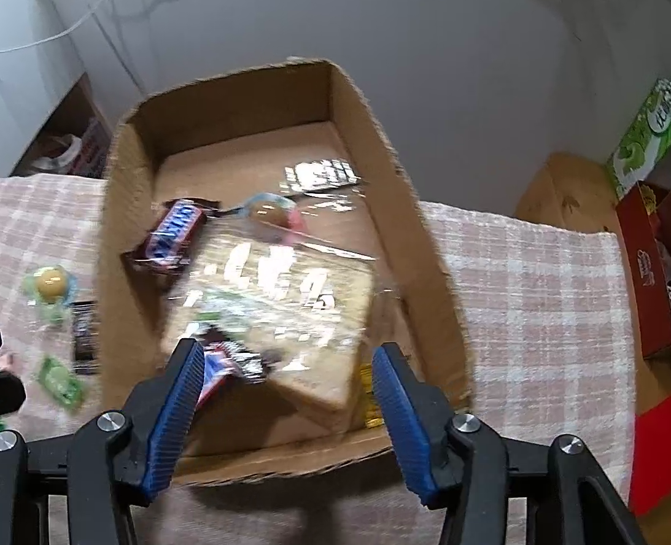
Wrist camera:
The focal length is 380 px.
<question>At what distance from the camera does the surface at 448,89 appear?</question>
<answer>56.6 cm</answer>
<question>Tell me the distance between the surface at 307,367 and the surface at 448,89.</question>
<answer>56.1 cm</answer>
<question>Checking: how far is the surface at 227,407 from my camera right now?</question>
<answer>20.1 cm</answer>
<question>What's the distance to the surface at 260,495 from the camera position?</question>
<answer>18.5 cm</answer>
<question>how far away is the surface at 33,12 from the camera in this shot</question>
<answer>38.0 cm</answer>
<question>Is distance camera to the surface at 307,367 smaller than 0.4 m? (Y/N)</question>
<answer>Y</answer>
